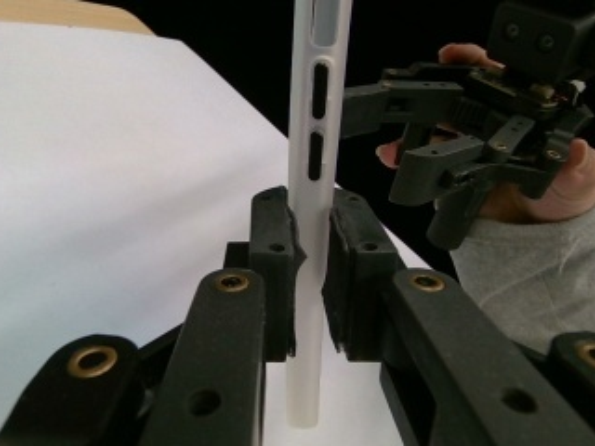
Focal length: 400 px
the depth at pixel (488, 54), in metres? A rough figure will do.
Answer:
About 0.22 metres
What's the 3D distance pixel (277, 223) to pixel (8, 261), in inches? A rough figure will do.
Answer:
About 8 inches
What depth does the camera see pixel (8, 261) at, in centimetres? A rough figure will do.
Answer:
About 21 centimetres
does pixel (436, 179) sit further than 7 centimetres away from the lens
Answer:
Yes
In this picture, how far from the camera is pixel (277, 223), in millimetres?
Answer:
About 94 millimetres
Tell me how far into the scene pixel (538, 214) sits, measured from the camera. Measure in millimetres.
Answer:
About 258 millimetres
